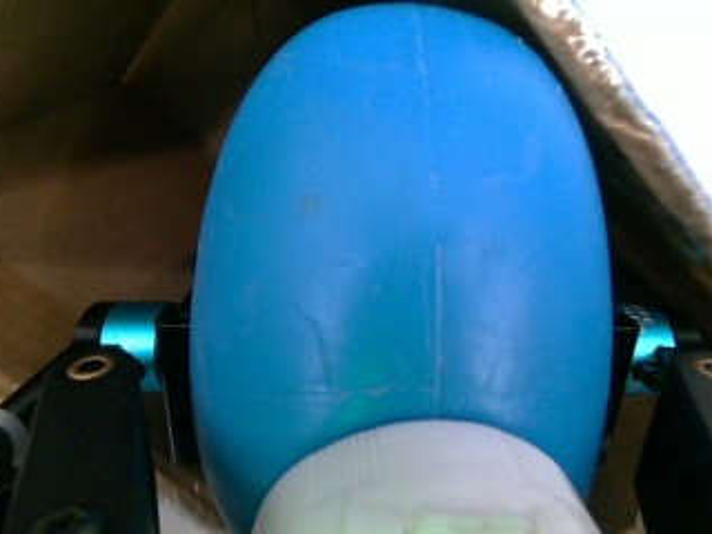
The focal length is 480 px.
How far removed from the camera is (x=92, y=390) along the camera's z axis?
6.6cm

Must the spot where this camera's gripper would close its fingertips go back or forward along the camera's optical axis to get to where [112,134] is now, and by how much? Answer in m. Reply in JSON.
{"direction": "forward", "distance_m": 0.058}

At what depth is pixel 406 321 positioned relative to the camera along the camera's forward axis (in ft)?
0.201

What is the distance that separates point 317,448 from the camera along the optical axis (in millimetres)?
61

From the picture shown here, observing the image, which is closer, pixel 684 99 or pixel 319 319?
pixel 319 319

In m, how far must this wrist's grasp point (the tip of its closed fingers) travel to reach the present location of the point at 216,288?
0.052

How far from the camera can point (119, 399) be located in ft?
0.212

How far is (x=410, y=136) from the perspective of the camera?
65 millimetres

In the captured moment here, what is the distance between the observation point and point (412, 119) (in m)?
0.066

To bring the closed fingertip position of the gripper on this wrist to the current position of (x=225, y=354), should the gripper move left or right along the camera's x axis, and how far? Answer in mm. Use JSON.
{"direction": "left", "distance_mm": 22}

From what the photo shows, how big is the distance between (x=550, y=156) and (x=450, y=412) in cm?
3.8

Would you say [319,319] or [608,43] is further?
[608,43]

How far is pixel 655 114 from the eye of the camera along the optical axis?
226 millimetres

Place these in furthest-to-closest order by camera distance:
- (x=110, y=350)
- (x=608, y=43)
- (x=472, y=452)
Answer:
(x=608, y=43) → (x=110, y=350) → (x=472, y=452)

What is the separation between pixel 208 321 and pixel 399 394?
1.15 inches

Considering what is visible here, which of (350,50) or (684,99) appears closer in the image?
(350,50)

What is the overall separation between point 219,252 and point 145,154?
0.442 feet

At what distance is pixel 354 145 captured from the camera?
0.214ft

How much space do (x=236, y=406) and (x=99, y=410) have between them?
18mm

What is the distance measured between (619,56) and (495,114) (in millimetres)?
188

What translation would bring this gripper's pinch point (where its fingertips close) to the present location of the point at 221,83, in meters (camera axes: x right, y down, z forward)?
(-0.062, -0.087, 0.091)

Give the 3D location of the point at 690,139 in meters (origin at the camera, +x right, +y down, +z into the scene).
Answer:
(0.156, -0.060, 0.233)

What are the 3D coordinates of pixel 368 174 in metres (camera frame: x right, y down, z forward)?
(0.001, -0.012, 0.064)

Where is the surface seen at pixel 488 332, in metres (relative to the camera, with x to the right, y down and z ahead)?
(0.017, 0.008, 0.062)

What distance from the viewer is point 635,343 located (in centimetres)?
8.6

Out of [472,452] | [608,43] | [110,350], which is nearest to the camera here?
[472,452]

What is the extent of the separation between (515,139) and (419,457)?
4.4 centimetres
